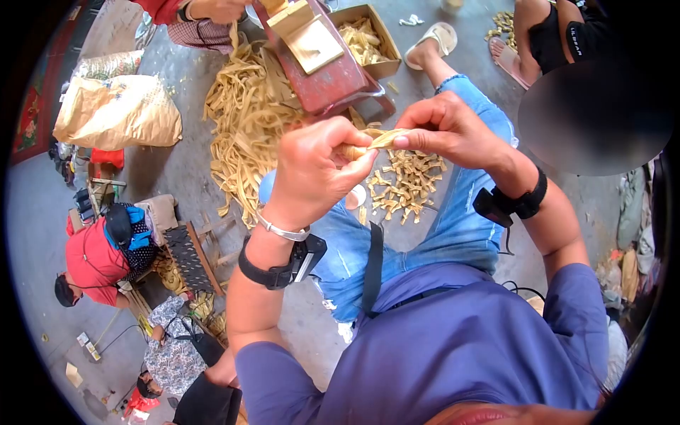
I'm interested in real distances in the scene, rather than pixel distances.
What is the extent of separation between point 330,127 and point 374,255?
305 mm

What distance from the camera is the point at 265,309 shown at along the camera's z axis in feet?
0.800

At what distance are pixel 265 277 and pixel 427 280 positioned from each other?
26.7 centimetres

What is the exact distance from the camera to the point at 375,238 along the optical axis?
451mm

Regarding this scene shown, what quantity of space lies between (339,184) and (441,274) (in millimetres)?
269

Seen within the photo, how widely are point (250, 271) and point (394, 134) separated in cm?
20.7

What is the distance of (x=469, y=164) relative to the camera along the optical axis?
0.176 meters

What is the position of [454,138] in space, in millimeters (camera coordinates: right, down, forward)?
(105, -63, 169)

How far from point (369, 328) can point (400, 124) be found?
23.6 centimetres

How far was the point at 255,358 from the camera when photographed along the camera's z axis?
0.670 feet

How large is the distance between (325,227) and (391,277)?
0.153 m

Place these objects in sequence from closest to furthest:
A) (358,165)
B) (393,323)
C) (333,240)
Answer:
(358,165), (393,323), (333,240)

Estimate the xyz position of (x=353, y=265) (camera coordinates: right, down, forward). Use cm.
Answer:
(2.9, 10.6, 39.4)

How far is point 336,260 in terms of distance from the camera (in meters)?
0.383

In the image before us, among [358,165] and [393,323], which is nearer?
[358,165]

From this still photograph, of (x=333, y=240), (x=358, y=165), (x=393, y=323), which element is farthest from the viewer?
(x=333, y=240)

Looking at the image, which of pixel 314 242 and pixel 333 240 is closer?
pixel 314 242

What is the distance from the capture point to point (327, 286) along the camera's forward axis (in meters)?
0.420

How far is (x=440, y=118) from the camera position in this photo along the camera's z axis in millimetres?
172

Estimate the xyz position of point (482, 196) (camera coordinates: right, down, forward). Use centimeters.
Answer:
(18.9, -1.6, 23.8)

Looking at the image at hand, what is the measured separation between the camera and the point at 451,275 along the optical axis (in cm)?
33.4

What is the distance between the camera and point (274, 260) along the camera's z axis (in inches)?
8.42
